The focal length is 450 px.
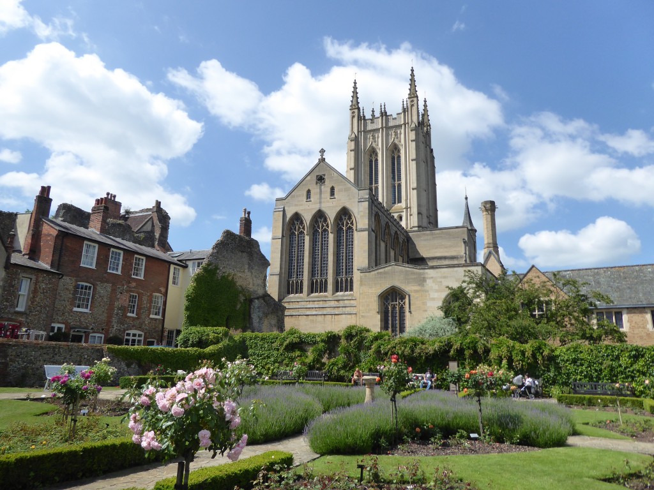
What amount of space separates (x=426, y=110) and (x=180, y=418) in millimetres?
67753

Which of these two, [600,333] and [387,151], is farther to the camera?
[387,151]

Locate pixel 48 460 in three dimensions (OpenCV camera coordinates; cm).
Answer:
(-420, 326, 677)

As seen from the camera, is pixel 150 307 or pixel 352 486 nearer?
pixel 352 486

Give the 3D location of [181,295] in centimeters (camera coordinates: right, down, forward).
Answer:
(-1021, 357, 3156)

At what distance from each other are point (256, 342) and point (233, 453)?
2250cm

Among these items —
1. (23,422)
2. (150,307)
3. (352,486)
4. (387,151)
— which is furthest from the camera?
(387,151)

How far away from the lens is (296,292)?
38750 mm

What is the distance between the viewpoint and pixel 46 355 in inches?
705

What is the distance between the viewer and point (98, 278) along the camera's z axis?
995 inches

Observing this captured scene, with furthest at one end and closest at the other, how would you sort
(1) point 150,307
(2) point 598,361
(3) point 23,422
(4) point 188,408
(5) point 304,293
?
(5) point 304,293 > (1) point 150,307 > (2) point 598,361 > (3) point 23,422 > (4) point 188,408

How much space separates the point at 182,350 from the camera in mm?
22609

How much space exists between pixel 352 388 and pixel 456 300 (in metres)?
18.4

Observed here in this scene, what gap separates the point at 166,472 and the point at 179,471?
10.3ft

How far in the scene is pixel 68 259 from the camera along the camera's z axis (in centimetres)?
2388

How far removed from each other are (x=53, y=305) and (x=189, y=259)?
1115 centimetres

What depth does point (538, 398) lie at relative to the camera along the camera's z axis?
19547mm

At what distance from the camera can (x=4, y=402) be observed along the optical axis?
12438 mm

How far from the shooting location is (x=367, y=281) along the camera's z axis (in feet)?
116

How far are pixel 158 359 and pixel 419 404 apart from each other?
14745 mm

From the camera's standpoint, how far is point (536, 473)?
7.39m

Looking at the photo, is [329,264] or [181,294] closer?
[181,294]

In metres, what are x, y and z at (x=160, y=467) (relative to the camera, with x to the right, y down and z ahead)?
(-2.94, 3.94, 7.95)
